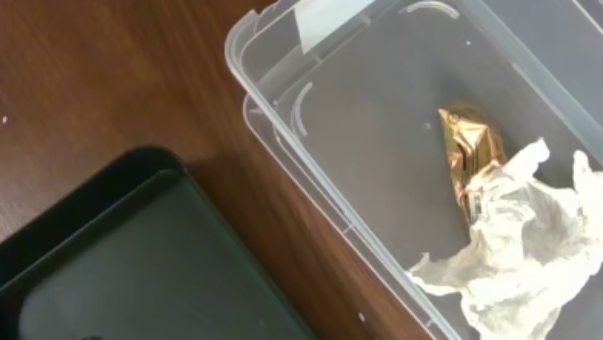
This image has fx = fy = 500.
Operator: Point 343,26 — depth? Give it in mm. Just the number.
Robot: 351
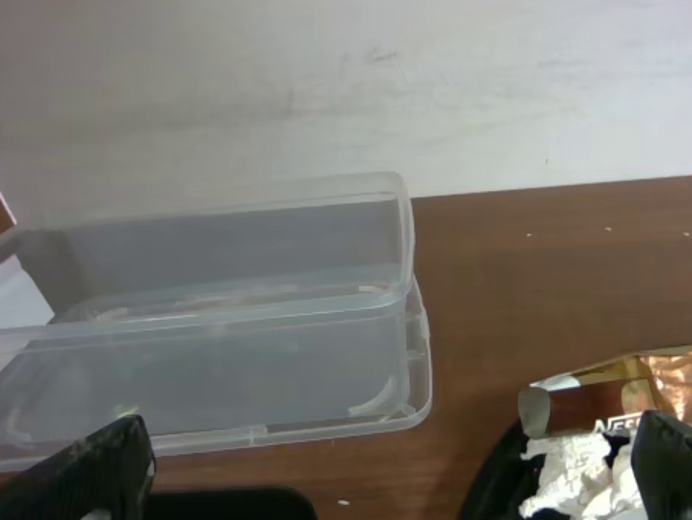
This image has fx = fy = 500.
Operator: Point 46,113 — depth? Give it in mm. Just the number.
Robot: 629
